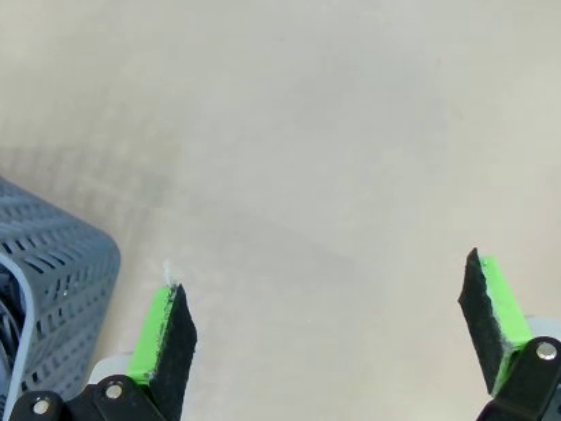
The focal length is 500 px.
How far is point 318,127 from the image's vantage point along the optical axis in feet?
0.987

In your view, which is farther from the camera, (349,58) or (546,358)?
(349,58)

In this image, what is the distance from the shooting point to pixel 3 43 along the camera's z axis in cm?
31.0

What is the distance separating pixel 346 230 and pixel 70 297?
16.7 centimetres

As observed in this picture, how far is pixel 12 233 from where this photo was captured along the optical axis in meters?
0.231

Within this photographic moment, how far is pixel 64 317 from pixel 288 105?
0.180 meters

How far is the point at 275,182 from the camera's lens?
1.003 ft

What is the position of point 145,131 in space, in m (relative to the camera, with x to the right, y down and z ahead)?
(-0.087, -0.050, 0.309)

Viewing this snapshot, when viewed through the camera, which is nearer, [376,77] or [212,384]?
[376,77]

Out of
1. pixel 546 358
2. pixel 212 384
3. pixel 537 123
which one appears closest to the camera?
pixel 546 358

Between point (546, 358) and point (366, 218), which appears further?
point (366, 218)

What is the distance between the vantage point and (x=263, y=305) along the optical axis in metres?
0.314

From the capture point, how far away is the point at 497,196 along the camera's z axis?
297 mm

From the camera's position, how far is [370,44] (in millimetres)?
293

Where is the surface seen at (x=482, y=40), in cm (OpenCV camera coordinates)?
(13.1, -10.7, 28.8)

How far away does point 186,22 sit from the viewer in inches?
11.80

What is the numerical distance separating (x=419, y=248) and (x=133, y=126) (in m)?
0.199

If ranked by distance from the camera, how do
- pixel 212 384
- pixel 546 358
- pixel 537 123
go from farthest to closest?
pixel 212 384, pixel 537 123, pixel 546 358

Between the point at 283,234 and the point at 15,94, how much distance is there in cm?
21.4

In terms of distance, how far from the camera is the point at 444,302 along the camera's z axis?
1.004 ft

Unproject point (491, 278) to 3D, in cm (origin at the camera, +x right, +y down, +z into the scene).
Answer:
(5.7, 1.9, 12.5)

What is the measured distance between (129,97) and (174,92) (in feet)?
0.102

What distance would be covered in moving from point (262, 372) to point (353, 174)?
5.61 inches
